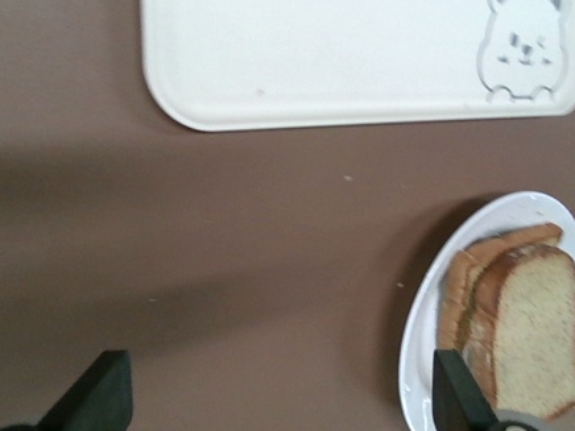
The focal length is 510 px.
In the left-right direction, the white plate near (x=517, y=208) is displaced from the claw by 0.165 meters to the right.
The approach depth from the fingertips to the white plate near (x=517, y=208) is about 0.228 meters.
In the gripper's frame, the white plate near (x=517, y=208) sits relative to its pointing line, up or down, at 0.011 meters up.
